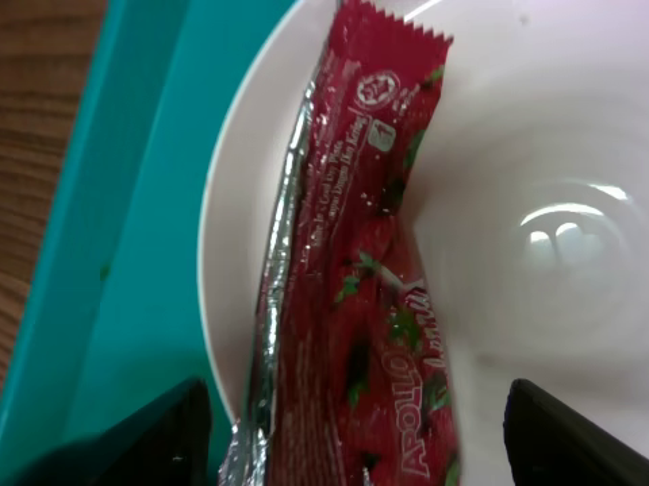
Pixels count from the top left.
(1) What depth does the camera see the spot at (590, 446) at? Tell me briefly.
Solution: 6.1 cm, roughly.
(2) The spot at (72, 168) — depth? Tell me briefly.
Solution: 14.5 cm or so.
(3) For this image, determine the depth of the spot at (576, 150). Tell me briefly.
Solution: Looks like 10.9 cm.
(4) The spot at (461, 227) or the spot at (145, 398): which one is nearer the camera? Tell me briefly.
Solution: The spot at (461, 227) is in front.
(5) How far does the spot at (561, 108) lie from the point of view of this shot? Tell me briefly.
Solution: I'd estimate 10.9 cm.
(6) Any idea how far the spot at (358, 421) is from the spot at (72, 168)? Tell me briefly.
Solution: They're about 11.8 cm apart.
